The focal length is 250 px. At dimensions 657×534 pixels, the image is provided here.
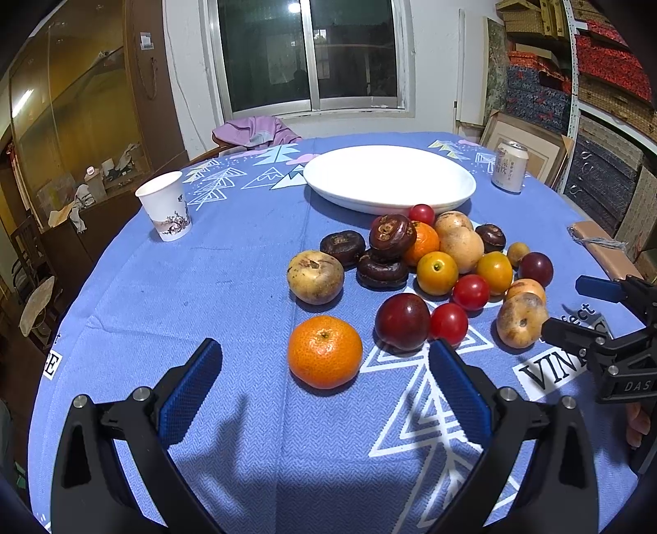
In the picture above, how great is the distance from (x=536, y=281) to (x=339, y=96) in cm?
151.5

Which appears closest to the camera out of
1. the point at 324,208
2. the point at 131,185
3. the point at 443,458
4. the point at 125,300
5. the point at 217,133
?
the point at 443,458

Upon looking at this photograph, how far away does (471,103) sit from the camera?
1127mm

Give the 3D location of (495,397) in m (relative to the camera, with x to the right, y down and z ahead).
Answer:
(0.055, 0.041, 0.061)

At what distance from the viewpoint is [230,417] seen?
138 mm

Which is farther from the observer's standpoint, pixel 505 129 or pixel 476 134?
pixel 476 134

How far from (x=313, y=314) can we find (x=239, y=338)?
0.063 m

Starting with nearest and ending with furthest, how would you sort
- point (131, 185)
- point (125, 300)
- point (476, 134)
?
point (125, 300), point (131, 185), point (476, 134)

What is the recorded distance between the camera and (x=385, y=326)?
0.160 meters

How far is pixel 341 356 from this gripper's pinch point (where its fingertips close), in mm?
18

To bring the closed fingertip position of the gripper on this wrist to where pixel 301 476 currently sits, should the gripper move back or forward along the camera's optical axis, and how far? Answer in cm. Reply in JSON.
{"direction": "back", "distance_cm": 2.2}

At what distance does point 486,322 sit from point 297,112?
4.981ft

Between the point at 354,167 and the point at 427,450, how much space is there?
1.375ft

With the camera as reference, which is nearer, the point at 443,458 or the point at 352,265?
the point at 443,458

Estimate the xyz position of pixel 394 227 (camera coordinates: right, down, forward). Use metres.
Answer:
(0.058, -0.036, 0.202)

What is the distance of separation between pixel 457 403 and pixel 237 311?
18.3cm

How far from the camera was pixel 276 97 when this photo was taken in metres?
1.241

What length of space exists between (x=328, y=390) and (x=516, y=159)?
45.3 cm

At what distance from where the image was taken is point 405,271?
208mm

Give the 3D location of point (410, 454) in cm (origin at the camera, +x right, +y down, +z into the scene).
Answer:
(5.0, 10.7, 11.2)

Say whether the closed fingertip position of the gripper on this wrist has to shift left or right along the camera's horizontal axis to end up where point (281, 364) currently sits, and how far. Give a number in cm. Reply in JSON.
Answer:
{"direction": "left", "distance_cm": 3.1}

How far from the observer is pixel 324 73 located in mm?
1147

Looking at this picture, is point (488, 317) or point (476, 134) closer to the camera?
point (488, 317)

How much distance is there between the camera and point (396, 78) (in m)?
1.174

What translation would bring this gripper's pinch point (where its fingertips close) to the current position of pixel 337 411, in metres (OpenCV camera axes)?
(0.008, 0.054, 0.011)

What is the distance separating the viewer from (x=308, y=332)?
0.477 ft

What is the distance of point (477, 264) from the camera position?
7.85 inches
